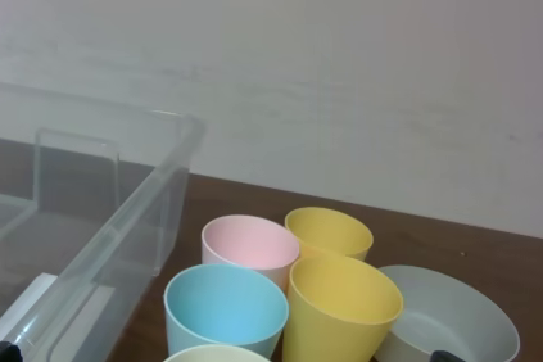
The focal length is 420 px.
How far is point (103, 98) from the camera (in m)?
0.60
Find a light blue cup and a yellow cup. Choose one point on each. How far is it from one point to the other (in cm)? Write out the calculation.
Light blue cup: at (226, 303), depth ≈ 29.6 cm
Yellow cup: at (343, 295), depth ≈ 32.2 cm
Offset in the image plane ≈ 9.1 cm
Depth offset = 32.2 - 29.6 = 2.6 cm
Total distance = √(offset in the image plane² + depth offset²) = √(9.1² + 2.6²) = 9.5 cm
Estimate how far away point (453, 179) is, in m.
0.56
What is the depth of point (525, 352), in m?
0.37
